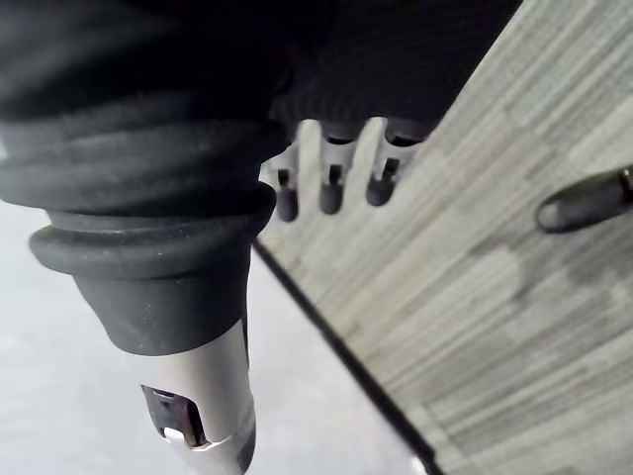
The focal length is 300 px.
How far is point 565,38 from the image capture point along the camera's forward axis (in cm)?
41.4

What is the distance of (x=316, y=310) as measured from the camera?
0.734 m

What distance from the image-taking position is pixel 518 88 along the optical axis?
456 mm

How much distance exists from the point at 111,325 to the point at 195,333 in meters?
0.016

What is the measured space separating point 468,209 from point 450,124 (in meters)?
0.152

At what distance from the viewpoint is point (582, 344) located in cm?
44.3

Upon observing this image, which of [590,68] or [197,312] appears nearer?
[197,312]

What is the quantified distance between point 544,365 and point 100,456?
0.635 m

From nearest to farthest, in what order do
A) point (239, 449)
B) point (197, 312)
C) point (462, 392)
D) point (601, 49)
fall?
point (197, 312) < point (239, 449) < point (601, 49) < point (462, 392)

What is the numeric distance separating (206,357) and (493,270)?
1.817 feet

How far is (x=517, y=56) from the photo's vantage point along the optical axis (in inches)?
17.78

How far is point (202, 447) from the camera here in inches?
3.06

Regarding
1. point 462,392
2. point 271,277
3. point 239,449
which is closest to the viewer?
point 239,449

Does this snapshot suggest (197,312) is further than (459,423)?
No

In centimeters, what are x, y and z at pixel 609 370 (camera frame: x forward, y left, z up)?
(42.5, -44.5, -17.9)

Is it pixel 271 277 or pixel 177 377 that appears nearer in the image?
pixel 177 377

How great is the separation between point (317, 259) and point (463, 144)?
0.378 metres

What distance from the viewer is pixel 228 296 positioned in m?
0.065

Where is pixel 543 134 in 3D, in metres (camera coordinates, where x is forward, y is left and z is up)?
(0.446, -0.358, 0.174)

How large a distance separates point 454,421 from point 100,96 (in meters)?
0.705

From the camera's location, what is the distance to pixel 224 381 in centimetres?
7.3

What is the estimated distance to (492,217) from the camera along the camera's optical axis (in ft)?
1.634

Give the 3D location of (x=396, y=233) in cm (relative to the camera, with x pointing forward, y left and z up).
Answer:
(59.6, -17.8, 3.2)
